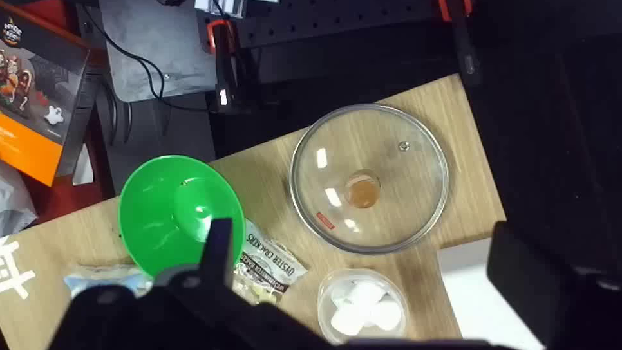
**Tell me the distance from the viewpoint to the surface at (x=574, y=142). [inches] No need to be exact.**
50 in

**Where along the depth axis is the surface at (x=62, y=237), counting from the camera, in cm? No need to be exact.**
65 cm

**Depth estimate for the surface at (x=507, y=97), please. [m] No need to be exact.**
1.27 m

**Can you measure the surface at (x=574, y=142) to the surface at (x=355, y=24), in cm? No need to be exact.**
97 cm

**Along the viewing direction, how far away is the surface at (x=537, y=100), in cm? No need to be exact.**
126 cm

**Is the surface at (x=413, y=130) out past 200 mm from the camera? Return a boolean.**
true

